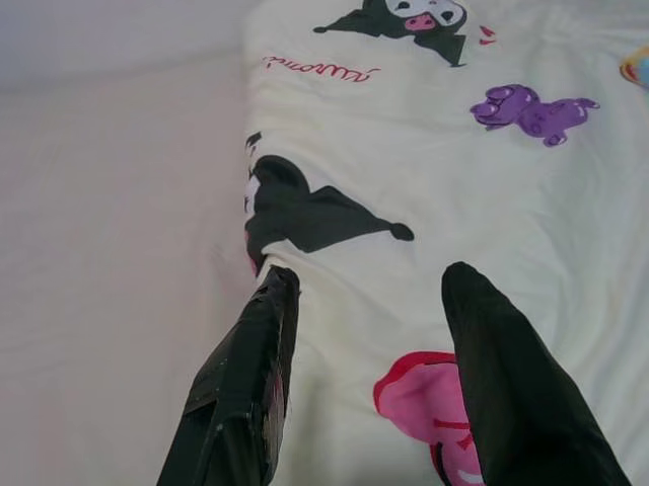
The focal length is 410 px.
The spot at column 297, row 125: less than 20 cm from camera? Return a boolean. False
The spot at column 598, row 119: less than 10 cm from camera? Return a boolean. False
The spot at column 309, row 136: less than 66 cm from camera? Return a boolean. True
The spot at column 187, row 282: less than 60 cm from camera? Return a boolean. True
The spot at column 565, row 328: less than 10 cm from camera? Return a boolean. False
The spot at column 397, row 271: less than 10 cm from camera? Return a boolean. False
